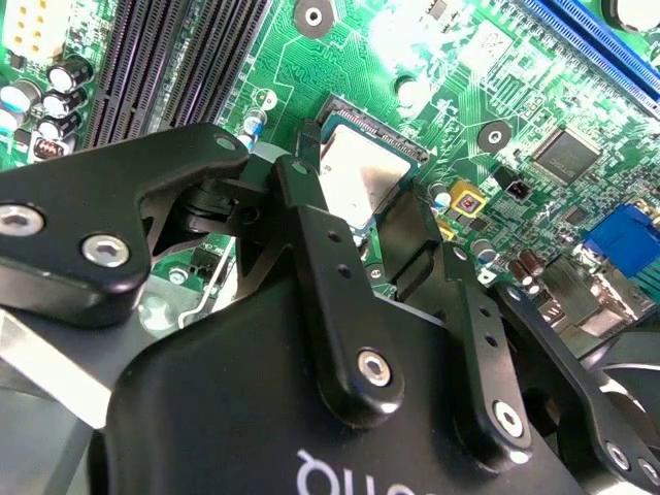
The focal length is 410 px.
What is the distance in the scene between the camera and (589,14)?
0.372ft

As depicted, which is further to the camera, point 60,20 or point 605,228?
point 605,228

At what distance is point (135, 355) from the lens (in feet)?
0.216

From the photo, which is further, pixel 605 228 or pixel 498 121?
pixel 605 228

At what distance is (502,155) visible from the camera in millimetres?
151

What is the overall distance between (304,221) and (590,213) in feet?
0.452

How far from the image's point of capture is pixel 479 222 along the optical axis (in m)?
0.169

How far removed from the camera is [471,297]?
0.334 feet

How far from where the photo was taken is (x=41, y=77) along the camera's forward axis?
0.420 ft

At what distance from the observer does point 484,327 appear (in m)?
0.093

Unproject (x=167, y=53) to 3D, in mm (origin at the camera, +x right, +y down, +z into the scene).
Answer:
(-48, -58, 122)

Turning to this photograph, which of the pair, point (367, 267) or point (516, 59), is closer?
point (516, 59)

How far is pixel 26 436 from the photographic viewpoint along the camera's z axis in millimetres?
203

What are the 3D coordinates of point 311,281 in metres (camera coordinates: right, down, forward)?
(-0.003, 0.007, 0.079)

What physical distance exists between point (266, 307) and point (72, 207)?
0.038 m

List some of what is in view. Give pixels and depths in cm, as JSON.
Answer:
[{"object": "cpu", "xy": [357, 174], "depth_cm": 14.7}]

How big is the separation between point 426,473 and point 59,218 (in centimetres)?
7.2

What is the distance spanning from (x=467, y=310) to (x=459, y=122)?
0.076 m
